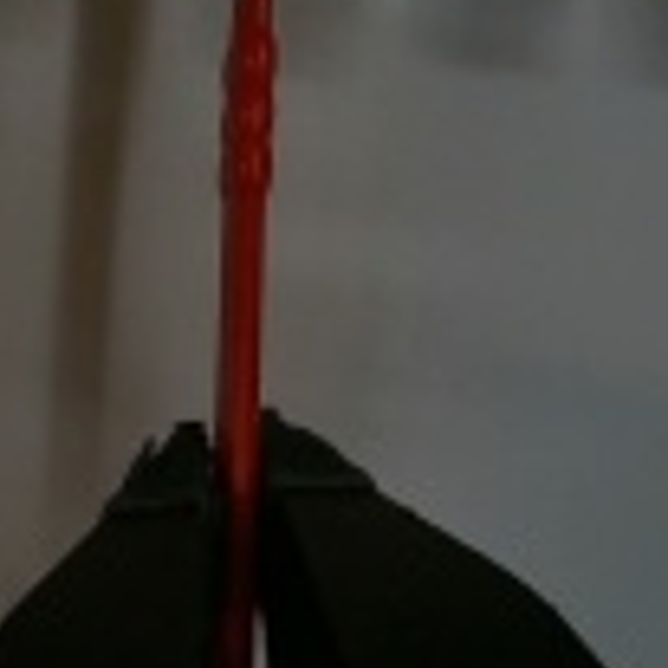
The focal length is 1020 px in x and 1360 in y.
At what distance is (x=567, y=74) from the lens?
0.682ft

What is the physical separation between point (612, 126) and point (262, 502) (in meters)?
0.13

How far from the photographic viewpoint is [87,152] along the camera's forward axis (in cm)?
19.8

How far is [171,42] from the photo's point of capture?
0.20 meters

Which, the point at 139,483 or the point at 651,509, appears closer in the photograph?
the point at 139,483

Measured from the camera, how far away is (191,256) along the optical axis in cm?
20.1

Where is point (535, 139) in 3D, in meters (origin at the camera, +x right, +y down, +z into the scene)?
(0.039, -0.029, 0.208)

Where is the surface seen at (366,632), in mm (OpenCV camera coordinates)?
(2, 18, 84)

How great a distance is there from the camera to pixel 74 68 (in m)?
0.20

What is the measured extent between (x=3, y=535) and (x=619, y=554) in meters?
0.12

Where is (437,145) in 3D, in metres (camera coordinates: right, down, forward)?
(0.020, -0.028, 0.206)

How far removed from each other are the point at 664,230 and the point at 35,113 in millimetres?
126

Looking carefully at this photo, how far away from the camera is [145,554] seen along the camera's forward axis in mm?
94

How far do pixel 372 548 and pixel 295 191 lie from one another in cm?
11.4

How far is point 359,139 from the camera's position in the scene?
20.4 centimetres

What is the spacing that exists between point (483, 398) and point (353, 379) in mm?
26

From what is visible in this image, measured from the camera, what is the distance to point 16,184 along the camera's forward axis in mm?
197

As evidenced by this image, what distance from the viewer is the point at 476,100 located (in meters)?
0.21

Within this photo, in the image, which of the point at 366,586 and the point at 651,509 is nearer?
the point at 366,586

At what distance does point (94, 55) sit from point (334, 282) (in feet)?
0.19
